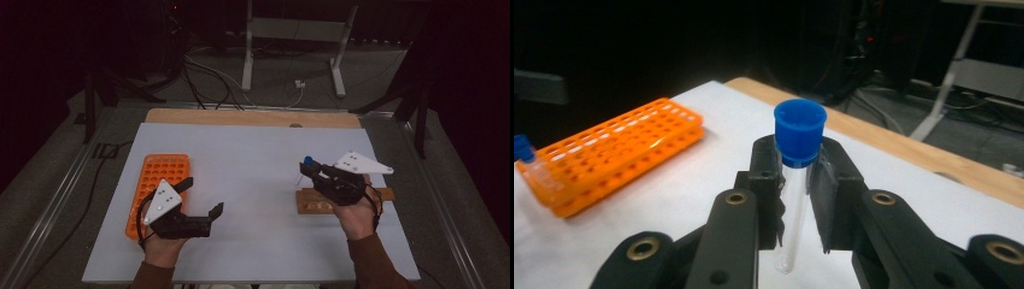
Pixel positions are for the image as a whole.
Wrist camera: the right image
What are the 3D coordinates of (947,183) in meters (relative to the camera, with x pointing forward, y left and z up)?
(0.375, -0.259, -0.057)

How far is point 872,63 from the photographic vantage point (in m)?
2.026

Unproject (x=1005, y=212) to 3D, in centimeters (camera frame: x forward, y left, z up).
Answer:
(33.3, -30.4, -8.8)

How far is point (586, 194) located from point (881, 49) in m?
2.085

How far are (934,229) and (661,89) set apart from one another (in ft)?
4.096

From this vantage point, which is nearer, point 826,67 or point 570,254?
point 570,254

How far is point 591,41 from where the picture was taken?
0.949 m

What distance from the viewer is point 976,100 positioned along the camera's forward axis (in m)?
1.766

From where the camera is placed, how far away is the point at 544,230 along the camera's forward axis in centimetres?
33.1

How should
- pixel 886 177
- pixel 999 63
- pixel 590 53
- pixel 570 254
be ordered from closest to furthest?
1. pixel 570 254
2. pixel 886 177
3. pixel 590 53
4. pixel 999 63

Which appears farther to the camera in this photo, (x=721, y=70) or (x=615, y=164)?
(x=721, y=70)

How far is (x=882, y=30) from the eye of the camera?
190.3 centimetres

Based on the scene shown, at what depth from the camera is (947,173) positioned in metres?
0.418

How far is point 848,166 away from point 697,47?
1471mm

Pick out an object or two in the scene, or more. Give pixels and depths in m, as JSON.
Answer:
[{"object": "blue cap", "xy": [800, 129], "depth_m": 0.066}]

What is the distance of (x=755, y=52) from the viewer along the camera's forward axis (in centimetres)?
165.9

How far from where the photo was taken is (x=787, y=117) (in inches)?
2.80

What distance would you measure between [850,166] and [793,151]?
1.8cm
